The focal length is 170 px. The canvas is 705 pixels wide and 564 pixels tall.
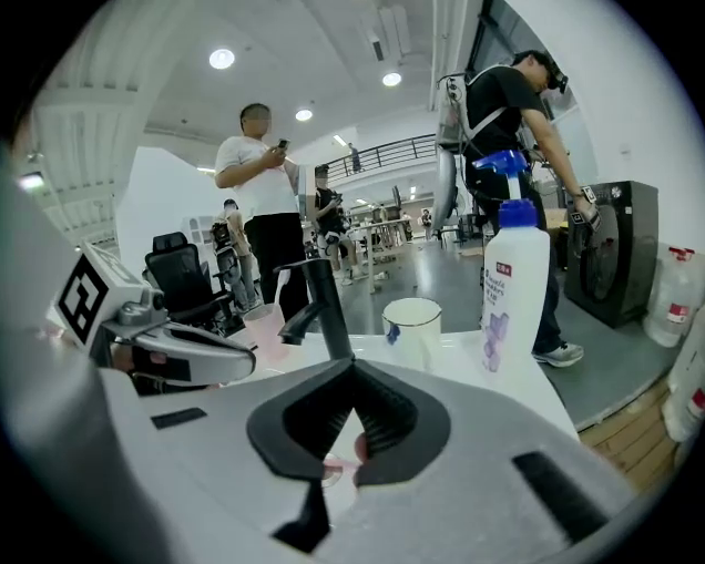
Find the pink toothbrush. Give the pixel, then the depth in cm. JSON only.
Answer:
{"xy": [283, 279], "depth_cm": 29.7}

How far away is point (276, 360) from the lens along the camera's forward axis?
301mm

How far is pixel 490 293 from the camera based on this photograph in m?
0.150

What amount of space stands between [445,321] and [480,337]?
96.7cm

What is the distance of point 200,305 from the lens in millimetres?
1056

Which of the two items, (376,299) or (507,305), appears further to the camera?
(376,299)

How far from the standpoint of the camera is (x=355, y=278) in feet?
8.304

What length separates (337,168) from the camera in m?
5.430

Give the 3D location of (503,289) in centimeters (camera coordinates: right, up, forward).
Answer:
(14.3, -0.8, 12.6)

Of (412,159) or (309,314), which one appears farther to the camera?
(412,159)

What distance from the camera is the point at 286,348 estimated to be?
31.7 centimetres

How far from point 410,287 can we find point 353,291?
0.686 meters

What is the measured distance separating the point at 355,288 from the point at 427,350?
6.402 ft

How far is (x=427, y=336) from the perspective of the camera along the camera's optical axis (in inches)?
7.07

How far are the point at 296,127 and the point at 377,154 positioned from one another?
3469 mm

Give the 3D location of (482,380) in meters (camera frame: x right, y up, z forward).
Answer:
(0.169, -0.130, 0.166)

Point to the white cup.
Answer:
(411, 322)

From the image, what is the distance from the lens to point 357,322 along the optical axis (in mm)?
1327

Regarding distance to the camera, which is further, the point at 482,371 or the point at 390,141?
the point at 390,141
